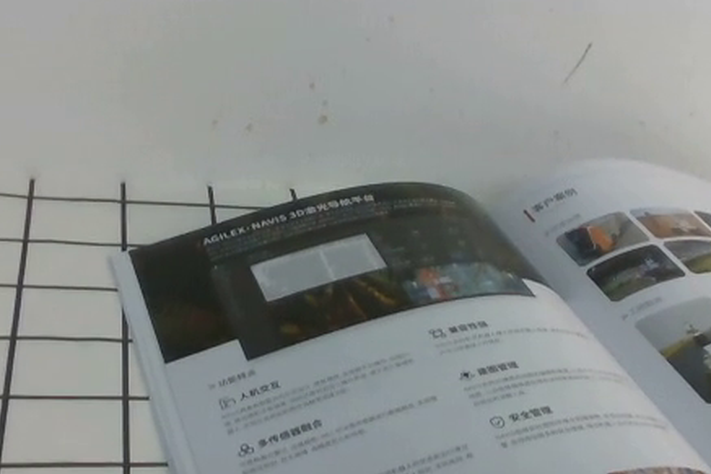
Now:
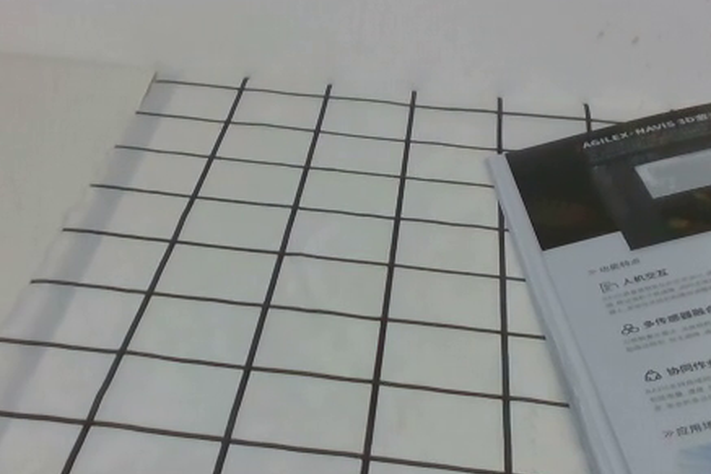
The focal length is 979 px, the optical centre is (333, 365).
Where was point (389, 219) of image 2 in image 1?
[4, 339]
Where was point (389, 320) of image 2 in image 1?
[2, 465]
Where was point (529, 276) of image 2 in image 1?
[152, 393]
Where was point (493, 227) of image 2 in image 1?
[117, 338]
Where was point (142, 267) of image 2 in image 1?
out of view
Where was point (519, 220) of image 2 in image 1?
[143, 329]
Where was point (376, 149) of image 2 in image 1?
out of view
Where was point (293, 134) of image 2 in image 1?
out of view
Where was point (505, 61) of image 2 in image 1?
[123, 148]
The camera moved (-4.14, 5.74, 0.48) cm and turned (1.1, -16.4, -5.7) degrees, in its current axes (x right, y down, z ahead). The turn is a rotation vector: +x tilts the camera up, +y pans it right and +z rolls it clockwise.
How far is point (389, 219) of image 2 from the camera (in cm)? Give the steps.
Match in image 1: (4, 339)
Lens distortion: small
With the camera's turn undone = (4, 339) rotated by (-1.1, 16.4, 5.7) degrees = (298, 341)
Shift in y = 341 - 219 = 122 px
Pixels from centre = 341 - 365 = -24 px
Depth = (focal length * move down - pixels from centre * move ahead) / shift = (979 * 5.74 - (-24) * 0.48) / 122 = (5619.46 - (-11.52)) / 122 = 5630.98 / 122 = 46.2 cm
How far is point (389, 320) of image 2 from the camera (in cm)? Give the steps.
Match in image 1: (2, 465)
Lens distortion: small
With the camera's turn undone = (2, 465) rotated by (-1.1, 16.4, 5.7) degrees = (285, 460)
Shift in y = 460 - 320 = 140 px
Pixels from centre = 460 - 365 = 95 px
Depth = (focal length * move down - pixels from centre * move ahead) / shift = (979 * 5.74 - 95 * 0.48) / 140 = (5619.46 - 45.6) / 140 = 5573.86 / 140 = 39.8 cm
